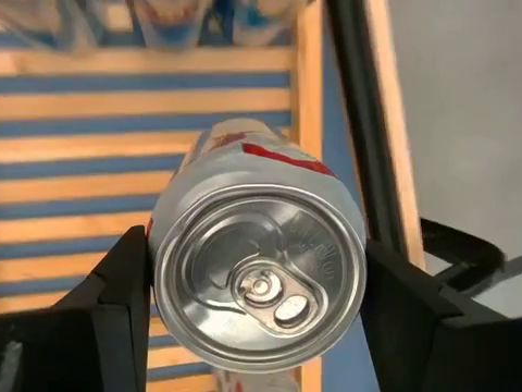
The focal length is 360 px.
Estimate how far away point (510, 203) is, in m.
1.27
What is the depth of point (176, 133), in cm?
24.5
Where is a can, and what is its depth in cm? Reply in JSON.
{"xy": [257, 228], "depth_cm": 9.1}
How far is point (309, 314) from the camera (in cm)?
9.4
